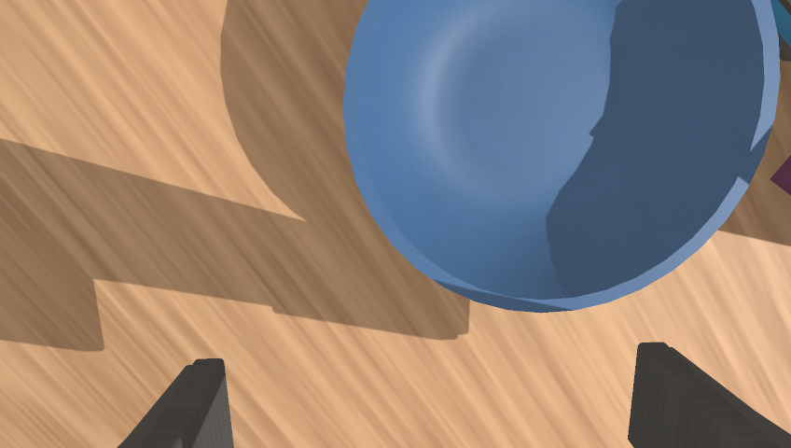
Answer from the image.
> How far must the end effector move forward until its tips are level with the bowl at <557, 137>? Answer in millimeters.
About 27mm.
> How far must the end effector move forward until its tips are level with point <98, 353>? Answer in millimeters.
About 32mm.
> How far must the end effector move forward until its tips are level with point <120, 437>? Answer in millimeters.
About 32mm.
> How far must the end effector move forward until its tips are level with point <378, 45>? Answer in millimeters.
About 11mm.
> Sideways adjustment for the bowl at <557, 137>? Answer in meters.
Estimate: 0.030m right.
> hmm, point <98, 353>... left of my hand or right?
Left.
